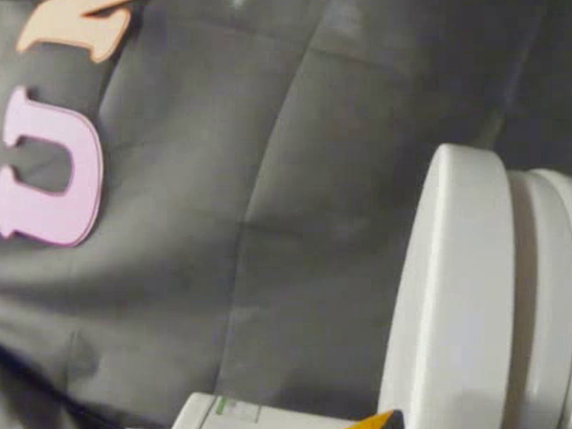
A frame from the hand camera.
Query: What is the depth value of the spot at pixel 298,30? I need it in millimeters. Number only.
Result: 719
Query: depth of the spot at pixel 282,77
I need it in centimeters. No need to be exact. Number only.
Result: 73
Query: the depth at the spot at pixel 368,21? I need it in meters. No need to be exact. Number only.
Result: 0.69
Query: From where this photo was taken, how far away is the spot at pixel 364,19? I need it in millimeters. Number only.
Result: 694
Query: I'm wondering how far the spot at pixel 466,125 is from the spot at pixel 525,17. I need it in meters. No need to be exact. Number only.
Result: 0.24
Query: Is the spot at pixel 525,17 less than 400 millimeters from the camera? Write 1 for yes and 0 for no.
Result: 0
